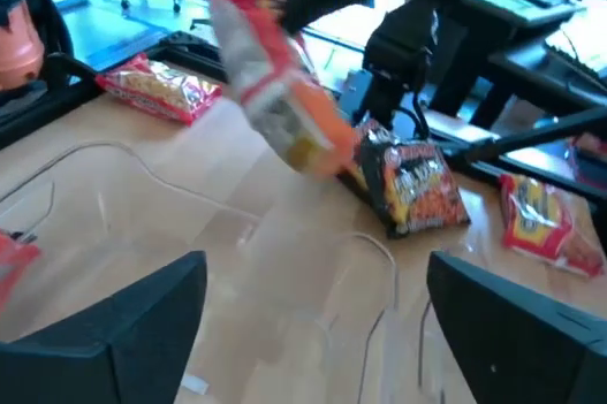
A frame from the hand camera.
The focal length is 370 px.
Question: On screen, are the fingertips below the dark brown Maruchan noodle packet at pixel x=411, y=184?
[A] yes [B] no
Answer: A

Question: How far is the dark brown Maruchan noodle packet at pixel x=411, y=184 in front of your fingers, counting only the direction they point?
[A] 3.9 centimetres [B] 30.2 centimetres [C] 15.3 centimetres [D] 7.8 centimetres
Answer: B

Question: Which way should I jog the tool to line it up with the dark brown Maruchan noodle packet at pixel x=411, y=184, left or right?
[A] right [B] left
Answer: A

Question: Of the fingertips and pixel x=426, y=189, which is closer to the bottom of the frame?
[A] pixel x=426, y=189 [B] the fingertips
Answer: B

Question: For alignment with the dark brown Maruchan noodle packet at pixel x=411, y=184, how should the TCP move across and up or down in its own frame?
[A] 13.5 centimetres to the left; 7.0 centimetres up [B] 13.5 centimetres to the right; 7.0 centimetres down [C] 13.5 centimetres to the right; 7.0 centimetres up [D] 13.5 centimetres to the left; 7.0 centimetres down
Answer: B

